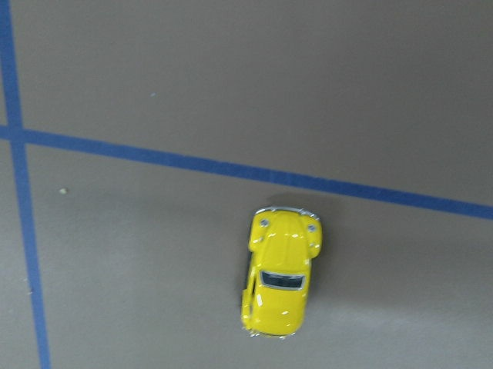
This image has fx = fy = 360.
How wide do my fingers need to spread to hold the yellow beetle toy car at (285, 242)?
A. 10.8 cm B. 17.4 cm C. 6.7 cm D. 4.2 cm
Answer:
D
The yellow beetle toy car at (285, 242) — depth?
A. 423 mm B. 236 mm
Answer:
B
